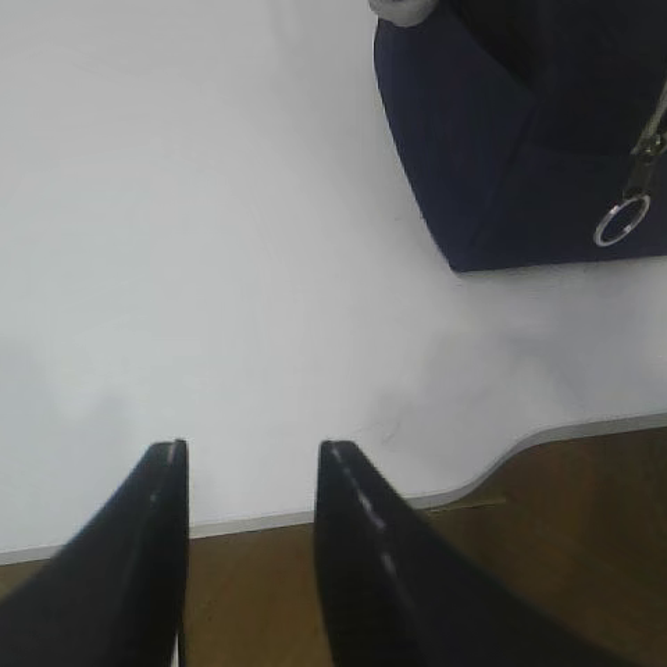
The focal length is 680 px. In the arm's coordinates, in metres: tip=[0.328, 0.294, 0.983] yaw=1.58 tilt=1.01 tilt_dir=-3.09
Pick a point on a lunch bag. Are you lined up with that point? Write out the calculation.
Lunch bag: at (531, 139)
Spot straight below the gripper: below the image
Error right in the image ≈ 0.118 m
Error up in the image ≈ 0.191 m
Image right, in the arm's axes = (cos(yaw), sin(yaw)) = (cos(1.58), sin(1.58)) = (-0.009, 1.000)
Image up, in the arm's axes = (-sin(yaw), cos(yaw)) = (-1.000, -0.009)
Move = error right × image right + error up × image up = 0.118 × (-0.009, 1.000) + 0.191 × (-1.000, -0.009) = (-0.192, 0.116) m
Target = tip + move = (0.328, 0.294) + (-0.192, 0.116) = (0.136, 0.410) m
Distance to move = √((-0.192)² + 0.116²) = 0.224 m
Lined up (within 0.02 m)? 0.224 ≥ 0.02, so no
